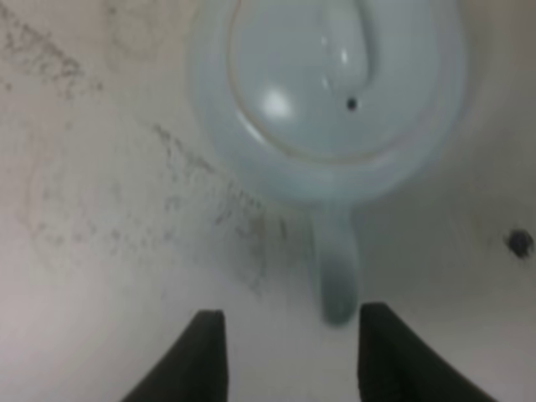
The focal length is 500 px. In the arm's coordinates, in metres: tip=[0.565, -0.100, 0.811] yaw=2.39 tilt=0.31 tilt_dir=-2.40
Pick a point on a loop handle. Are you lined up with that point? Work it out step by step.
Loop handle: pixel (335, 280)
Spot straight below the gripper: (275, 271)
Gap right in the picture ≈ 0.022 m
Gap up in the picture ≈ -0.004 m
Picture right, in the arm's axes = (cos(yaw), sin(yaw)) = (cos(2.39), sin(2.39)) = (-0.731, 0.683)
Picture up, in the arm's axes = (-sin(yaw), cos(yaw)) = (-0.683, -0.731)
Move = gap right · picture right + gap up · picture up = 0.022 · (-0.731, 0.683) + (-0.004) · (-0.683, -0.731) = (-0.013, 0.018) m
New position = tip + move = (0.565, -0.100) + (-0.013, 0.018) = (0.552, -0.082) m
Distance to move = √((-0.013)² + 0.018²) = 0.022 m
Lined up (within 0.02 m)? 0.022 ≥ 0.02, so no
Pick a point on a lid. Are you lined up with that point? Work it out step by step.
Lid: pixel (330, 74)
Spot straight below the gripper: (275, 271)
Gap right in the picture ≈ 0.019 m
Gap up in the picture ≈ 0.072 m
Picture right, in the arm's axes = (cos(yaw), sin(yaw)) = (cos(2.39), sin(2.39)) = (-0.731, 0.683)
Picture up, in the arm's axes = (-sin(yaw), cos(yaw)) = (-0.683, -0.731)
Move = gap right · picture right + gap up · picture up = 0.019 · (-0.731, 0.683) + 0.072 · (-0.683, -0.731) = (-0.063, -0.040) m
New position = tip + move = (0.565, -0.100) + (-0.063, -0.040) = (0.502, -0.140) m
Distance to move = √((-0.063)² + (-0.040)²) = 0.075 m
Lined up (within 0.02 m)? 0.075 ≥ 0.02, so no
